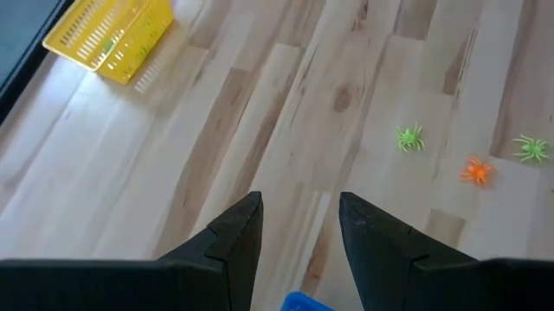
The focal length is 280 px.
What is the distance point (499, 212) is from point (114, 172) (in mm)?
428

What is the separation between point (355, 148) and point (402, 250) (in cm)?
24.9

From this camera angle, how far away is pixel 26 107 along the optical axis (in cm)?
42.0

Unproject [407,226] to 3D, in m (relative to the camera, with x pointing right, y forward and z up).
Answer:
(0.035, 0.076, -0.019)

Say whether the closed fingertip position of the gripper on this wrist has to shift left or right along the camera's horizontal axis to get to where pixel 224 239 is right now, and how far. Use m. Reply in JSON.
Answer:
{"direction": "left", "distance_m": 0.023}

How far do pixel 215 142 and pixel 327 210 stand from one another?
155 millimetres

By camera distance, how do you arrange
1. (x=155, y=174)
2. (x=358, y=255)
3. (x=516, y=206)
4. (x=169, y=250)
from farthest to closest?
(x=155, y=174)
(x=169, y=250)
(x=516, y=206)
(x=358, y=255)

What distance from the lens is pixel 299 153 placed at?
1.032 ft

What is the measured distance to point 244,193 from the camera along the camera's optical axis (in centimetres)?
31.3

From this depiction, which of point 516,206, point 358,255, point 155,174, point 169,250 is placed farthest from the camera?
point 155,174

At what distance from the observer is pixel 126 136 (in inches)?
14.48

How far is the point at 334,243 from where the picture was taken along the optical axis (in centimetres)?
27.9

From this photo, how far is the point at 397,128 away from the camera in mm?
301

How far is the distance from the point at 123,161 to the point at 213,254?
350mm

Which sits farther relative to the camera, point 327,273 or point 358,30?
point 358,30

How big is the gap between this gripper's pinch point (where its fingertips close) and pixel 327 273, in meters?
0.192

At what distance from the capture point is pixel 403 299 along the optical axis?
0.207ft

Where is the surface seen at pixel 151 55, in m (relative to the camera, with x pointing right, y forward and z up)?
(-0.183, 0.402, 0.147)

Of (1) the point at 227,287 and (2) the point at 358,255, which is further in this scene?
(2) the point at 358,255

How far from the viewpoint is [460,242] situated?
0.258 m

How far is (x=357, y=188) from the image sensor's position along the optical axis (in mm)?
291

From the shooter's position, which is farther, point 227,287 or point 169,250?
point 169,250

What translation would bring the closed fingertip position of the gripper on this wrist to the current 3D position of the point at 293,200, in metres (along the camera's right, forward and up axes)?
(0.005, 0.191, -0.027)

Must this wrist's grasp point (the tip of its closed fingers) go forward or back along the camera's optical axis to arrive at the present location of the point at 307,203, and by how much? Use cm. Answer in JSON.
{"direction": "forward", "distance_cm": 18.7}

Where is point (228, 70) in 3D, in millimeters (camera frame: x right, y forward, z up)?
(-65, 368, 115)

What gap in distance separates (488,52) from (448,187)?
0.163 metres

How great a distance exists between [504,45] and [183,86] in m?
0.383
